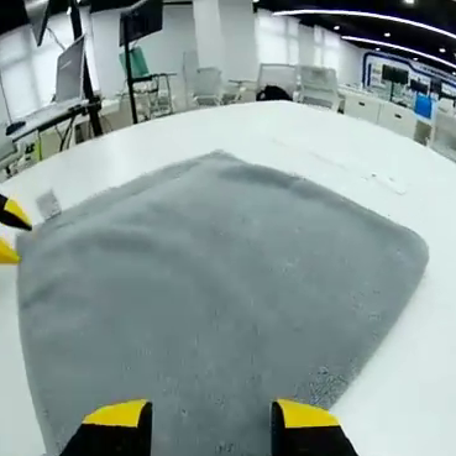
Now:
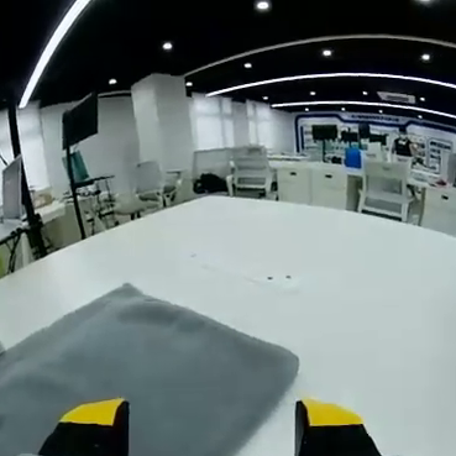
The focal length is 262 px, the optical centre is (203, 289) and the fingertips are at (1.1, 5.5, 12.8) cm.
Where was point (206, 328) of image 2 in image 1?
[328, 198]
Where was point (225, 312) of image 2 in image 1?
[342, 189]
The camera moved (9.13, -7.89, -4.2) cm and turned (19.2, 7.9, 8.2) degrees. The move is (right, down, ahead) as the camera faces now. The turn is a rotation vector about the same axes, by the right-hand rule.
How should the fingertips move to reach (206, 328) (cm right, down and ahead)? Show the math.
Same point in image 1: (328, 198)
Lens distortion: too large to triangulate
Depth by eye ≈ 36.0 cm
Right of the camera = (x − centre x) × depth / focal length = (206 − 203) × 36.0 / 262 = 0.4 cm
Down from the camera = (y − centre y) × depth / focal length = (328 − 289) × 36.0 / 262 = 5.4 cm
From the fingertips = (right, down, depth) − fingertips = (0.4, 5.4, 36.0) − (1.1, 5.5, 12.8) = (-0.7, -0.1, 23.2) cm
Between the fingers? no
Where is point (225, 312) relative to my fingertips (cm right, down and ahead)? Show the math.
Same point in image 1: (342, 189)
Lens distortion: too large to triangulate
Depth by eye ≈ 38.8 cm
Right of the camera = (x − centre x) × depth / focal length = (225 − 203) × 38.8 / 262 = 3.3 cm
Down from the camera = (y − centre y) × depth / focal length = (312 − 289) × 38.8 / 262 = 3.4 cm
From the fingertips = (right, down, depth) − fingertips = (3.3, 3.4, 38.8) − (1.1, 5.5, 12.8) = (2.2, -2.1, 26.0) cm
Between the fingers? no
